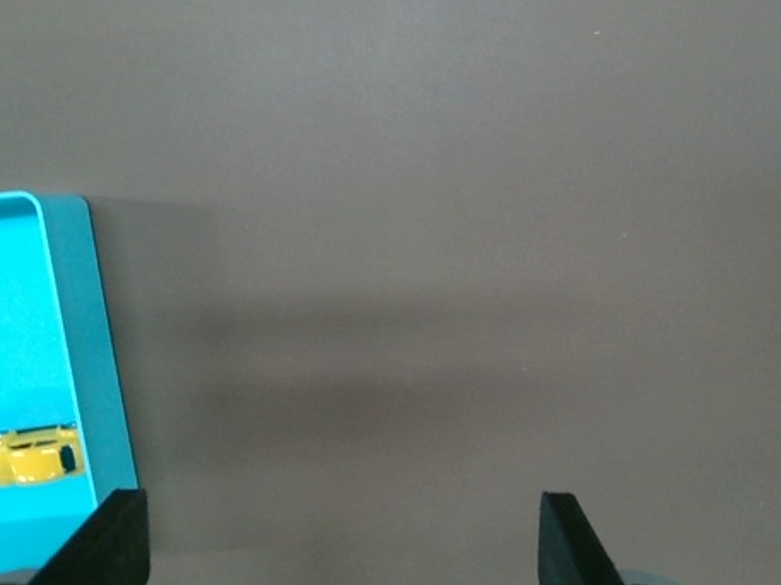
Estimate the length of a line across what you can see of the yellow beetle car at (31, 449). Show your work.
Physical size ≈ 4.8 cm
Edge pixels: (29, 429), (35, 484)
Size in pixels = sqrt((35 - 29)^2 + (484 - 429)^2) = 55 px
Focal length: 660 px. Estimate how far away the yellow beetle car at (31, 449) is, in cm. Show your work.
Depth = focal length * physical size / size in pixels = 660 * 4.8 / 55 = 57.6 cm
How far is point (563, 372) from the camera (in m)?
0.624
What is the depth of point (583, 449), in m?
0.638
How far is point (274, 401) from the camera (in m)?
0.621
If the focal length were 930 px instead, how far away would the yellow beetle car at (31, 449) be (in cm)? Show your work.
Depth = focal length * physical size / size in pixels = 930 * 4.8 / 55 = 81.2 cm
